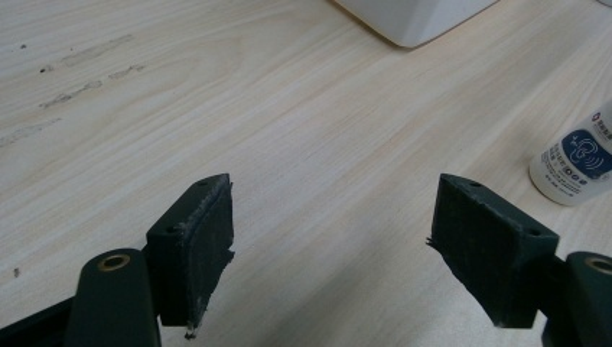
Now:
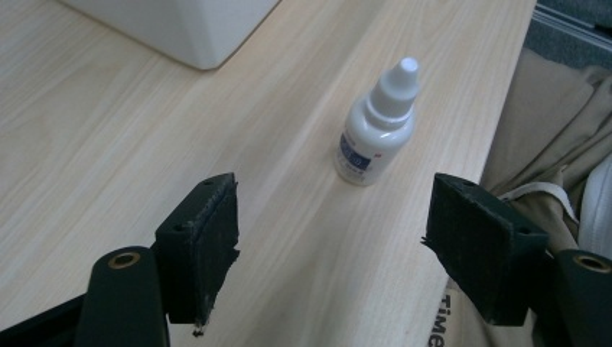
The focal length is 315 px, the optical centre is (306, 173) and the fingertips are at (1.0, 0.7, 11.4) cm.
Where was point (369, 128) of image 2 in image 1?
out of view
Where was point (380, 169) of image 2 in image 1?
[605, 188]
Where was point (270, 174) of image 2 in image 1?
[456, 159]
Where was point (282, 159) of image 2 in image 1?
[470, 149]
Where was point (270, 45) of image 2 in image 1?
[464, 48]
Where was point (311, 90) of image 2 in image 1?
[502, 97]
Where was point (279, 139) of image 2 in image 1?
[467, 130]
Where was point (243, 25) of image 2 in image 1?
[453, 17]
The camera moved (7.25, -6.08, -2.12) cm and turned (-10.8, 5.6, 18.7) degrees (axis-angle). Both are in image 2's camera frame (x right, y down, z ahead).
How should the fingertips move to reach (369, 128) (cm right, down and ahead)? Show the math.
Same point in image 1: out of view, so can't triangulate
Estimated depth ≈ 13.9 cm
Right of the camera = (x − centre x) × depth / focal length = (369 − 306) × 13.9 / 315 = 2.8 cm
Down from the camera = (y − centre y) × depth / focal length = (128 − 173) × 13.9 / 315 = -2.0 cm
Offset = (right, down, depth) − fingertips = (2.8, -2.0, 13.9) − (1.0, 0.7, 11.4) = (1.8, -2.7, 2.5) cm
Between the fingers? no
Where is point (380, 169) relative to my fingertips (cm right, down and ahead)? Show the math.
Same point in image 1: (605, 188)
Lens distortion: small
With the camera's turn undone = (605, 188) rotated by (10.8, -5.6, -18.7) degrees = (541, 43)
Disparity in x = 541 − 380 = 161 px
Pixels from centre = 541 − 306 = 235 px
Depth = (focal length × move right − pixels from centre × move ahead) / disparity = (315 × 7.25 − 235 × (-2.12)) / 161 = (2283.75 − (-498.2)) / 161 = 2781.95 / 161 = 17.3 cm
Right of the camera = (x − centre x) × depth / focal length = (380 − 306) × 17.3 / 315 = 4.1 cm
Down from the camera = (y − centre y) × depth / focal length = (169 − 173) × 17.3 / 315 = -0.2 cm
Offset = (right, down, depth) − fingertips = (4.1, -0.2, 17.3) − (1.0, 0.7, 11.4) = (3.1, -0.9, 5.9) cm
Between the fingers? no
